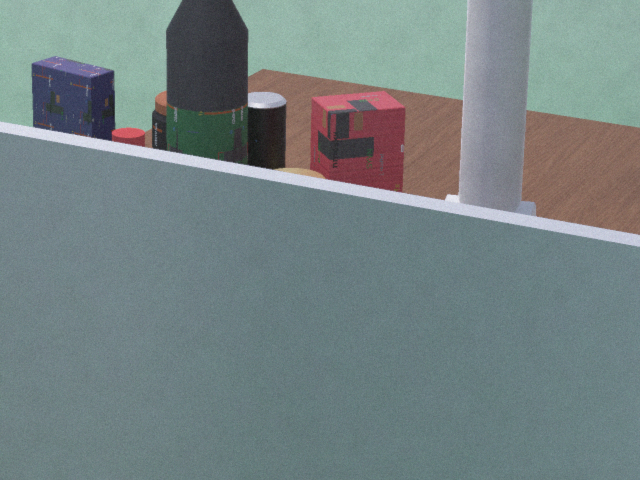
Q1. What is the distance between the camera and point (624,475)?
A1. 1.34 m

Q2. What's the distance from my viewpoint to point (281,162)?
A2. 2.33 m

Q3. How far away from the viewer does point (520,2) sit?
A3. 1.89 m

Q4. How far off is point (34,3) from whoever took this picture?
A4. 4.66 m

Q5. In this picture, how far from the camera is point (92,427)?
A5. 1.52 m

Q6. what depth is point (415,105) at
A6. 2.75 m

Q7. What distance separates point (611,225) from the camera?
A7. 2.34 m

